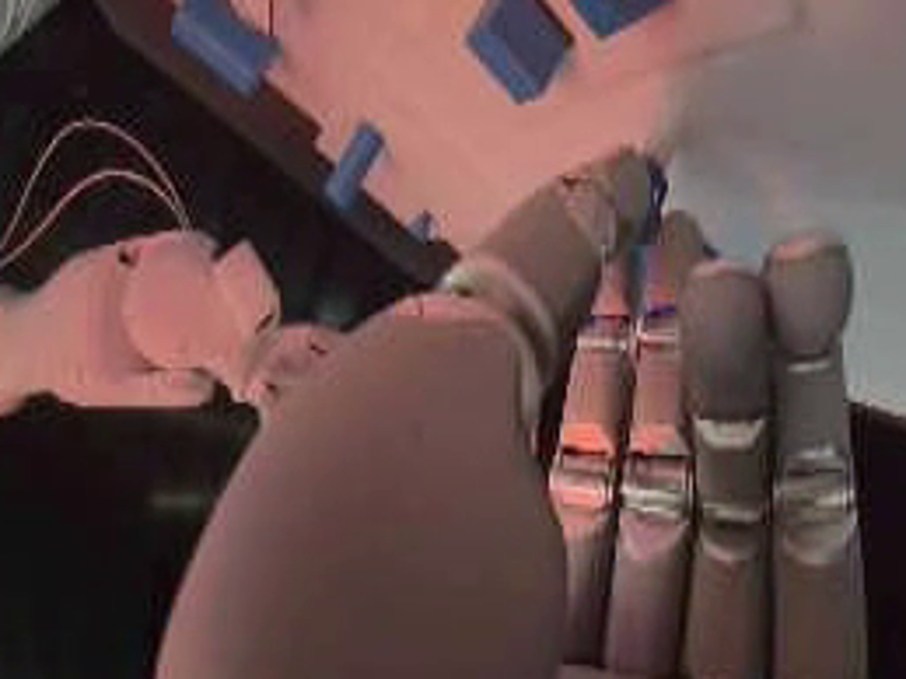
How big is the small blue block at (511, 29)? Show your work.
Actual span ≈ 2.2 cm
Edges: (486, 0), (550, 75)
Span in the image = √((550 − 486)² + (75 − 0)²) = 99 px
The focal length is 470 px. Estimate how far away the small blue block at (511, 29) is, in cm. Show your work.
Distance = focal length × actual span / span in the image = 470 × 2.2 / 99 = 10.4 cm
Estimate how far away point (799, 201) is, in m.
0.119
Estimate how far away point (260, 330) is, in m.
0.305
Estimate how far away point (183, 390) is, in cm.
30.6
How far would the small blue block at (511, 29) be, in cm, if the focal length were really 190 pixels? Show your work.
Distance = focal length × actual span / span in the image = 190 × 2.2 / 99 = 4.2 cm
